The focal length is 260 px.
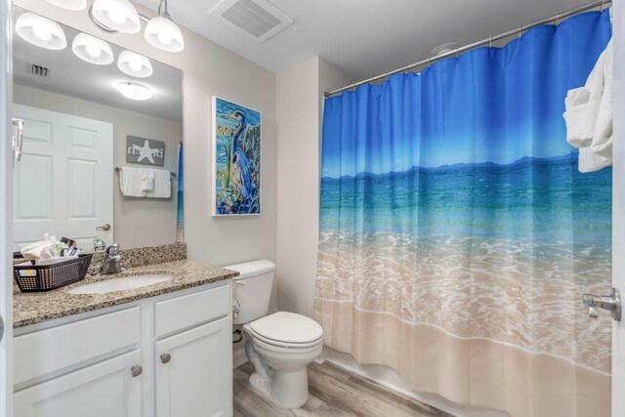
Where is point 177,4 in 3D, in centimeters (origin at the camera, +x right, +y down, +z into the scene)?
(-76, -115, 149)

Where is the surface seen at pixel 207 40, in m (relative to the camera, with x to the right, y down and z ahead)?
(-0.72, -1.15, 1.80)

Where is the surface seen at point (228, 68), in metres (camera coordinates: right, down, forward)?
(-0.61, -1.02, 1.92)

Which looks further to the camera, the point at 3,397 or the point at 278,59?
the point at 278,59

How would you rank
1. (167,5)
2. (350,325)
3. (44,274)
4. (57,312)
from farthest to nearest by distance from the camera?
1. (350,325)
2. (167,5)
3. (44,274)
4. (57,312)

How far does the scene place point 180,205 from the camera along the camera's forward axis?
65.6 inches

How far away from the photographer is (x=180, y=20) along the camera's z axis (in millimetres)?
1618

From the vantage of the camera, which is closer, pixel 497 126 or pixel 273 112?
pixel 497 126

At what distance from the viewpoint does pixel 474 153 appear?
1.42 meters

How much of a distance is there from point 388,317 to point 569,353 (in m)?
0.86

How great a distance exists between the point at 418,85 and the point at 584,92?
3.02 feet

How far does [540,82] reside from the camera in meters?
1.24

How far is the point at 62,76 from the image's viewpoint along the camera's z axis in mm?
1288

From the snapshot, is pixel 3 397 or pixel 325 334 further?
pixel 325 334

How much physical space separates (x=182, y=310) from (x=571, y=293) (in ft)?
5.72

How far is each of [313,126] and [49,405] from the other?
6.38 feet

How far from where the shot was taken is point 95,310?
3.10ft

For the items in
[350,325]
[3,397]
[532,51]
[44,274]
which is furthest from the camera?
[350,325]

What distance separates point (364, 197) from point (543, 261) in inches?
38.8

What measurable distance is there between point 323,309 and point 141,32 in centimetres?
212

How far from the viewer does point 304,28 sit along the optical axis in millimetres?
1686

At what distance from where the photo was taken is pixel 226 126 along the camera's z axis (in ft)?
6.14

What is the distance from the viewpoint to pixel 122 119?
4.84 feet
